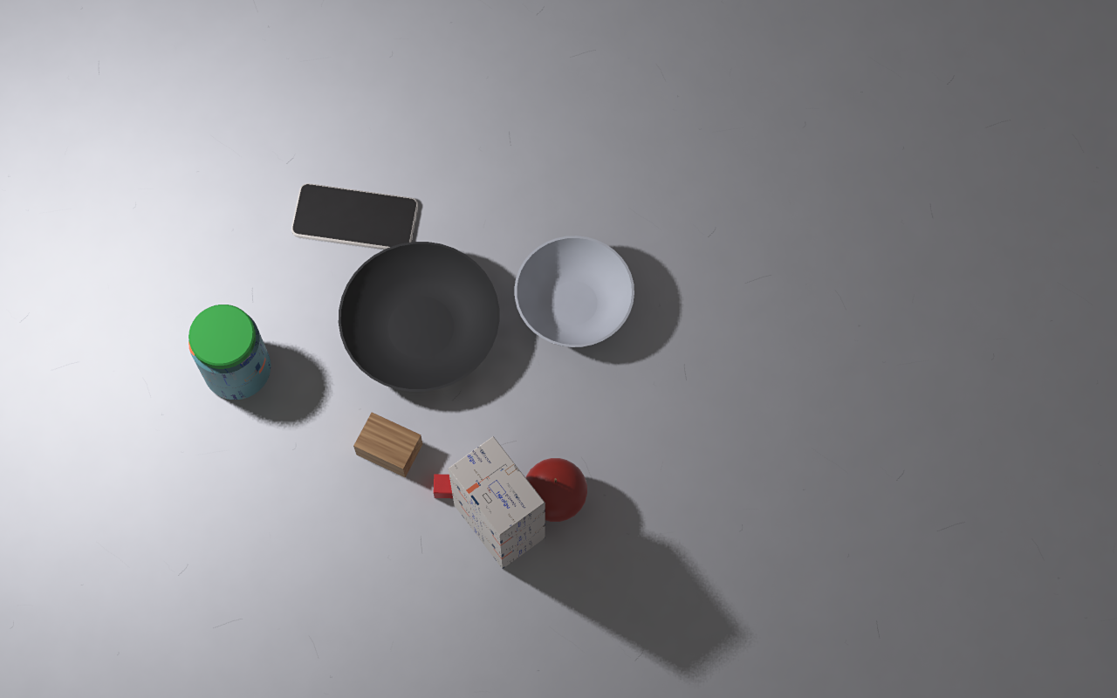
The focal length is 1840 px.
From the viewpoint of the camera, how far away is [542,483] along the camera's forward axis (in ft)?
6.86

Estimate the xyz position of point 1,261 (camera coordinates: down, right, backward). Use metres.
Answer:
(-0.107, -0.682, -2.249)

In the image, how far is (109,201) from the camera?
2278 millimetres

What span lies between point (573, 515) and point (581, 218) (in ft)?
1.28

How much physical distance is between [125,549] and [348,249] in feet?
1.47

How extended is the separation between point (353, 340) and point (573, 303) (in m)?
0.27

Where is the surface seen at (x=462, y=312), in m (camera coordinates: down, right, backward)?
(-0.044, -0.117, -2.226)

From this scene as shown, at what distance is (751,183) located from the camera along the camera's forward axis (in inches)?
90.32

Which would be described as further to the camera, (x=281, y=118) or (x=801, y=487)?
(x=281, y=118)

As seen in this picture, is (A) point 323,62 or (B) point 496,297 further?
(A) point 323,62

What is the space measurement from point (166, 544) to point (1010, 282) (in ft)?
3.48

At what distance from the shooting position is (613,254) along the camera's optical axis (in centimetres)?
221.4

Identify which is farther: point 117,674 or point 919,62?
point 919,62

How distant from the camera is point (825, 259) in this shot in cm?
226.0

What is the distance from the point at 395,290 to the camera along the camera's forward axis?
2233 millimetres

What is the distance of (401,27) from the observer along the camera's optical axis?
93.13 inches

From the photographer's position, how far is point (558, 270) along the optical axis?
7.355 feet
